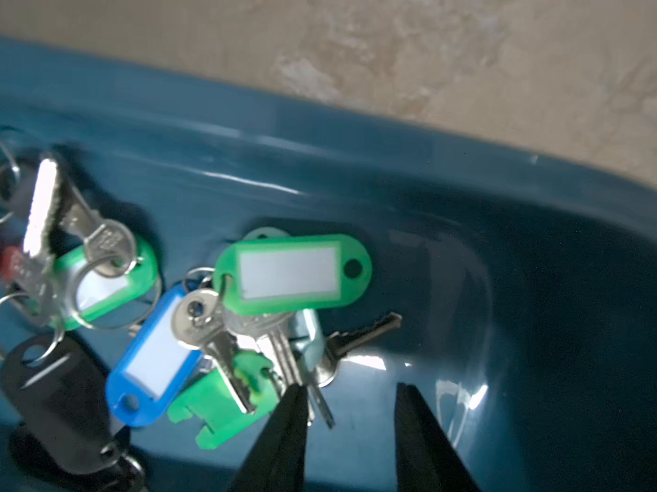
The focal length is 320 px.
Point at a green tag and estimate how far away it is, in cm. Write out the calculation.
Position in the image: (273, 274)
Opposite edges: (214, 281), (371, 265)
Size in pixels = sqrt((371 - 214)**2 + (281 - 265)**2) = 158 px
Real size ~ 5.1 cm
Distance from the camera = focal length * real size / size in pixels = 320 * 5.1 / 158 = 10.3 cm
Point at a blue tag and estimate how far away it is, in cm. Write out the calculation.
Position in the image: (152, 372)
Opposite edges: (133, 341), (188, 378)
Size in pixels = sqrt((188 - 133)**2 + (378 - 341)**2) = 66 px
Real size ~ 2.2 cm
Distance from the camera = focal length * real size / size in pixels = 320 * 2.2 / 66 = 10.7 cm
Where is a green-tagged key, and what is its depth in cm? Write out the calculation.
Position in the image: (205, 401)
Opposite edges: (208, 374), (246, 427)
Size in pixels = sqrt((246 - 208)**2 + (427 - 374)**2) = 65 px
Real size ~ 2.3 cm
Distance from the camera = focal length * real size / size in pixels = 320 * 2.3 / 65 = 11.3 cm
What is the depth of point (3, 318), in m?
0.114
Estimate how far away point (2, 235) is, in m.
0.105
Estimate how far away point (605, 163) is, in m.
0.102
